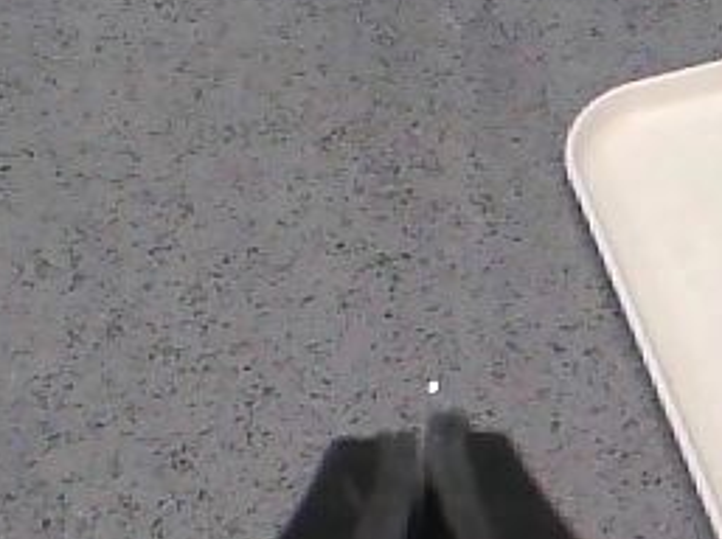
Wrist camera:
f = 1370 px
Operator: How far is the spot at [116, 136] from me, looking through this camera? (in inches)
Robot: 20.9 in
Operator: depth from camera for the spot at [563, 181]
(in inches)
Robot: 19.0 in
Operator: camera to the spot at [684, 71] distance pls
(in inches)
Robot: 19.1 in
